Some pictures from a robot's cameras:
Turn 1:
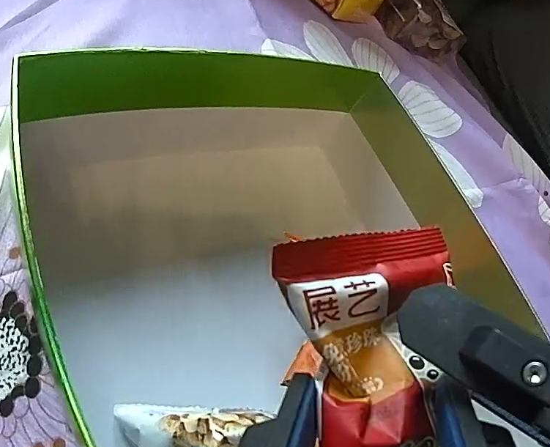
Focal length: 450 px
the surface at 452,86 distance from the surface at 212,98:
38.2 cm
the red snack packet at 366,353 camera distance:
11.6 cm
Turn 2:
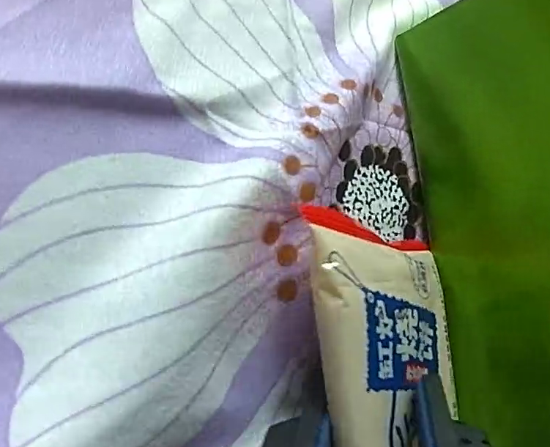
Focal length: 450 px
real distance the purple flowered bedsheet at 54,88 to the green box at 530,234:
14.4 cm
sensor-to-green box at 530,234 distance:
12.5 cm
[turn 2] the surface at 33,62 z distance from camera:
9.7 cm
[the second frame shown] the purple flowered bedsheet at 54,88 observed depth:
10.0 cm
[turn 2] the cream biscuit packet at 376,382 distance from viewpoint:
10.4 cm
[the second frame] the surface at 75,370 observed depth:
8.6 cm
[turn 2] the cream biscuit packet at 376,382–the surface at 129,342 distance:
6.0 cm
